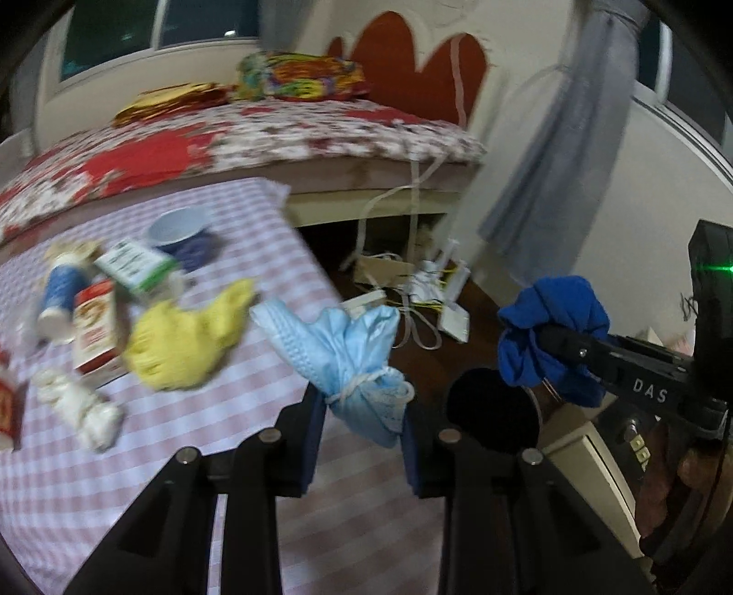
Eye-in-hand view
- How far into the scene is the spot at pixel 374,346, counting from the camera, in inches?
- 4.6 inches
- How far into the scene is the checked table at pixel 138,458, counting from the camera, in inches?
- 5.7 inches
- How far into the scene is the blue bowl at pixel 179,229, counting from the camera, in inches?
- 11.4 inches
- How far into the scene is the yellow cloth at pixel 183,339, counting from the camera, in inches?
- 7.0 inches
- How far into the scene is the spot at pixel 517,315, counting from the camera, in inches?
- 6.6 inches
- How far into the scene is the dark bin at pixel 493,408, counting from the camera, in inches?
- 23.0 inches
